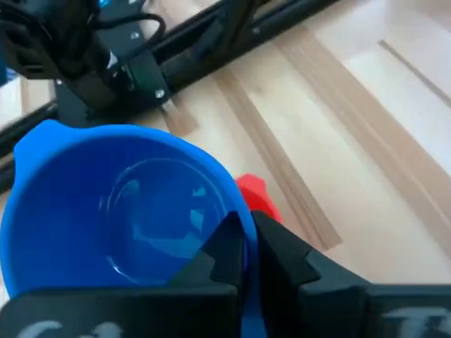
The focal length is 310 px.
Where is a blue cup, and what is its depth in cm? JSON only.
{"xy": [122, 200], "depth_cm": 13.2}
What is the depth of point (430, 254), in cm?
19.9
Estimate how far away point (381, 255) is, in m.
0.208
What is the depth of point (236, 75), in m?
0.317
